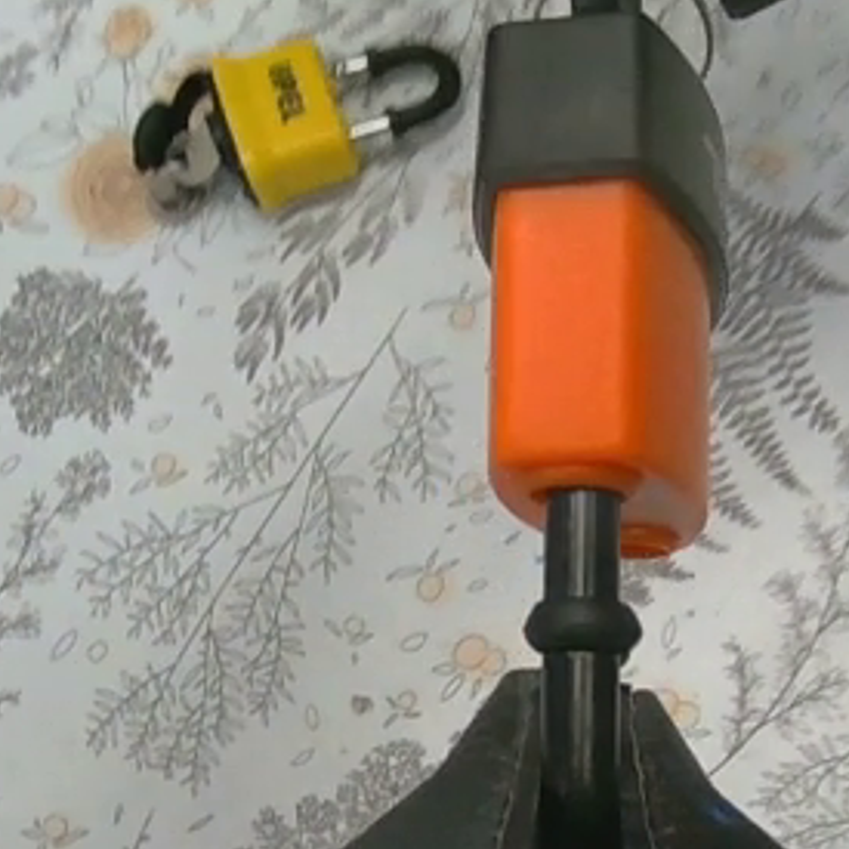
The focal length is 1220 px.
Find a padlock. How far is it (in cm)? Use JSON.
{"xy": [260, 118], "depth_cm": 37.3}
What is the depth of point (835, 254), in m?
0.382
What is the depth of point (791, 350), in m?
0.378
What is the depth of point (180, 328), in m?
0.395
